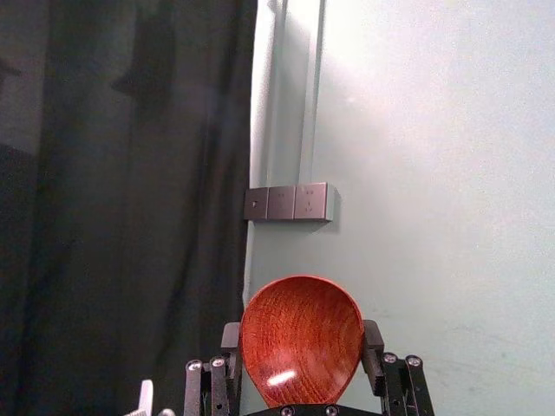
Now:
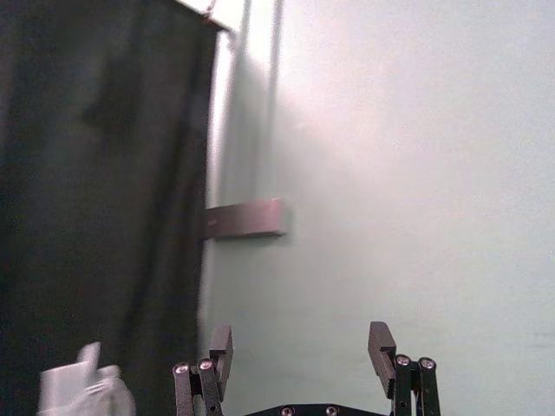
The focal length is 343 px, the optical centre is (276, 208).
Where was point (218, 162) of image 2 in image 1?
[259, 137]
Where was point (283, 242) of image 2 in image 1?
[328, 229]
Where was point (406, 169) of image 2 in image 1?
[476, 157]
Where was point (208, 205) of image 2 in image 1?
[251, 186]
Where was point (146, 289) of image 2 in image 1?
[188, 272]
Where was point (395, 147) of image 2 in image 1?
[465, 130]
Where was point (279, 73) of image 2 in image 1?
[327, 36]
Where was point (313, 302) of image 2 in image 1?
[361, 295]
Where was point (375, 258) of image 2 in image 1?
[433, 255]
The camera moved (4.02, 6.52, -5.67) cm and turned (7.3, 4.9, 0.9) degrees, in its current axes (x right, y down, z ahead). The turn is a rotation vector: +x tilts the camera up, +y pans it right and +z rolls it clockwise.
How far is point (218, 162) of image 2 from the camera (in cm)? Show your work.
In image 1: (259, 137)
Lens distortion: small
Without the rotation = (259, 137) rotated by (-7.3, -4.9, -0.9) degrees = (229, 182)
Shift in y = 182 - 162 = 20 px
Pixels from centre = 182 - 208 = -26 px
Depth = (focal length * move down - pixels from centre * move ahead) / shift = (343 * 6.52 - (-26) * (-5.67)) / 20 = (2236.36 - 147.42) / 20 = 2088.94 / 20 = 104.4 cm
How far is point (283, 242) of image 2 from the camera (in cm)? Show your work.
In image 1: (328, 229)
Lens distortion: small
Without the rotation = (328, 229) rotated by (-7.3, -4.9, -0.9) degrees = (300, 272)
Shift in y = 272 - 242 = 30 px
Pixels from centre = 272 - 208 = 64 px
Depth = (focal length * move down - pixels from centre * move ahead) / shift = (343 * 6.52 - 64 * (-5.67)) / 30 = (2236.36 - (-362.88)) / 30 = 2599.24 / 30 = 86.6 cm
